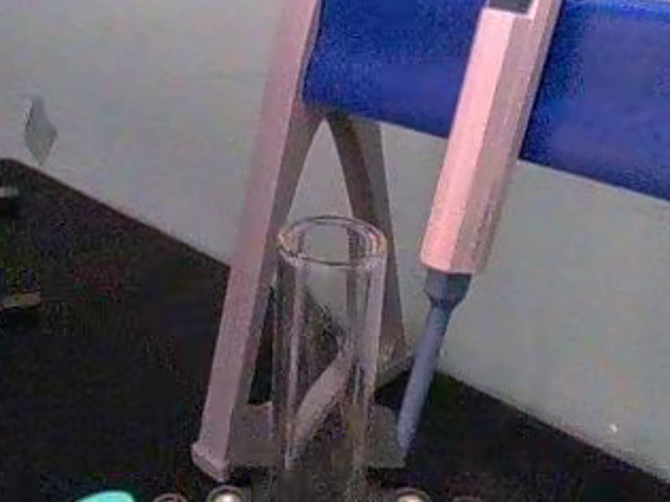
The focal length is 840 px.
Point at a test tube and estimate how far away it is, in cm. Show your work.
Position in the image: (337, 330)
Opposite edges: (274, 408), (368, 411)
Apparent size = √((368 - 274)² + (411 - 408)²) = 94 px
Physical size ≈ 1.5 cm
Distance from the camera = focal length × physical size / apparent size = 840 × 1.5 / 94 = 13.4 cm
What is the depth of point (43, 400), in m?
0.52
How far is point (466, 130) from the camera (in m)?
0.31
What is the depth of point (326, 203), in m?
0.60
